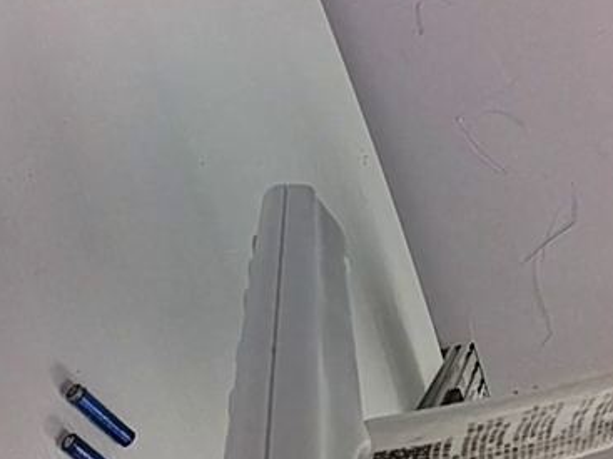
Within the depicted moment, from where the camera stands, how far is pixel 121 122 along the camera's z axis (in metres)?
0.345

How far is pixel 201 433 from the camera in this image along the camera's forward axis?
0.328 m

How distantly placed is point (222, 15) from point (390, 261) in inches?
13.29

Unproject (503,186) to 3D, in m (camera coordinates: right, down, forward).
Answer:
(0.254, -0.055, 0.705)

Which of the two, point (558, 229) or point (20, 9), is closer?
point (20, 9)

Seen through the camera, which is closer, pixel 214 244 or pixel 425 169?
pixel 214 244

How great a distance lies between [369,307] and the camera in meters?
0.582

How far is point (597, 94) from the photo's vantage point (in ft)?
2.069

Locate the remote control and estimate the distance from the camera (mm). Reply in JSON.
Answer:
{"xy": [288, 374], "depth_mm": 85}

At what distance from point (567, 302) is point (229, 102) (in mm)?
514

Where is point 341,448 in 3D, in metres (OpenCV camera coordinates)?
(0.005, 0.033, 0.082)

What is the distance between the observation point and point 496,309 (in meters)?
0.740

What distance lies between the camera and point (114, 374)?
28.7 cm

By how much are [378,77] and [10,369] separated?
0.619 meters

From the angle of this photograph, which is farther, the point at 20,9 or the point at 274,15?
the point at 274,15

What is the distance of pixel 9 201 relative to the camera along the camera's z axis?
10.16 inches

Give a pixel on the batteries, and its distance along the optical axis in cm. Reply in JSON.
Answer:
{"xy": [97, 413], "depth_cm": 26.2}

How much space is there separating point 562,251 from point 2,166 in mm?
650

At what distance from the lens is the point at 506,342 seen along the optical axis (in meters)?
0.743
